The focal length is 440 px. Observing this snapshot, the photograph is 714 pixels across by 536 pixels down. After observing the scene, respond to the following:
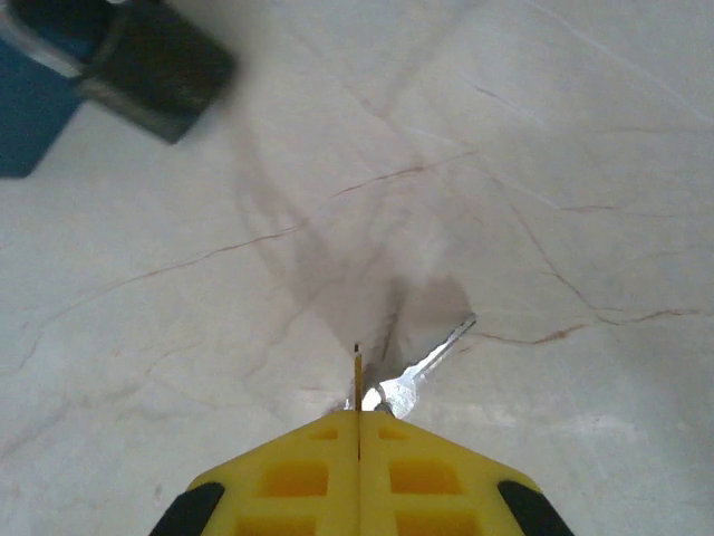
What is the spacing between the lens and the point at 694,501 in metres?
0.105

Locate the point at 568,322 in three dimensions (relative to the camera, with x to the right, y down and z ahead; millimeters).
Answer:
(53, 13, 106)

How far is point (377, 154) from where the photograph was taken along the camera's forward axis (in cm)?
11.4

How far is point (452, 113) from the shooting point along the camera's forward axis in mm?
106

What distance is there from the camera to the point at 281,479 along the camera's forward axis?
2.85 inches

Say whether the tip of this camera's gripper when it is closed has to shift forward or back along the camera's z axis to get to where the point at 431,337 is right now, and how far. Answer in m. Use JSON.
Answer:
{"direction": "forward", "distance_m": 0.027}

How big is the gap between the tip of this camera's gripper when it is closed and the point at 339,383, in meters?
0.040

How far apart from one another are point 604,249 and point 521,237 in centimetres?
1.8

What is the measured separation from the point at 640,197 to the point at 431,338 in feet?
0.196

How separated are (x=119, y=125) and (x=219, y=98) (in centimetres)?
3.9

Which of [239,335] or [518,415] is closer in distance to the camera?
[518,415]

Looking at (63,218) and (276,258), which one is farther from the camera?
(63,218)

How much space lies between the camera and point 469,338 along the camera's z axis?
0.380 ft

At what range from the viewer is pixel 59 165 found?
0.153 m

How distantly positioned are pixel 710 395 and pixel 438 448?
7.2 cm

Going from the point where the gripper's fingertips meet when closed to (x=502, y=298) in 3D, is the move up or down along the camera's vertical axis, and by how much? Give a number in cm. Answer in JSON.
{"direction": "up", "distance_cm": 2.8}

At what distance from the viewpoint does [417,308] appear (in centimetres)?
11.9

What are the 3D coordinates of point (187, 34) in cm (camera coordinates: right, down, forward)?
(-4.1, -5.8, 10.8)

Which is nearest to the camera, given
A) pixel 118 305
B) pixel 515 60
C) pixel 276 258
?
pixel 515 60

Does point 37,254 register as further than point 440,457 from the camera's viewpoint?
Yes

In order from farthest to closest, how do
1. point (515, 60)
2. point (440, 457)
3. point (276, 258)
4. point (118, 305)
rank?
point (118, 305), point (276, 258), point (515, 60), point (440, 457)

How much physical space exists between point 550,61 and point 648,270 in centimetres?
5.2

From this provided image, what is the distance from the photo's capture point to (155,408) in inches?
6.36

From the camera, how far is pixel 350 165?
0.384 ft

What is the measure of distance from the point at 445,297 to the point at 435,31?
65 mm

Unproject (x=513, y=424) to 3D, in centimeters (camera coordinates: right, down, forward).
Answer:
(4.3, 4.1, 11.6)

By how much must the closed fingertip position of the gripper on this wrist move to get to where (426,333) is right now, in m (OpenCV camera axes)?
(0.019, -0.018, 0.027)
